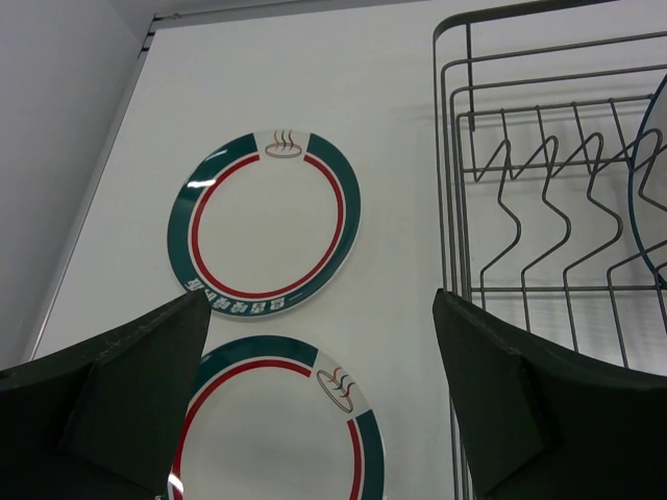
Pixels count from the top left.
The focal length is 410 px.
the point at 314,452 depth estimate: 12.5in
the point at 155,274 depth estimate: 16.4in
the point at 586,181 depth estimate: 14.0in
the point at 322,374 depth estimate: 13.2in
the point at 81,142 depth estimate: 22.8in
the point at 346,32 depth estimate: 19.1in
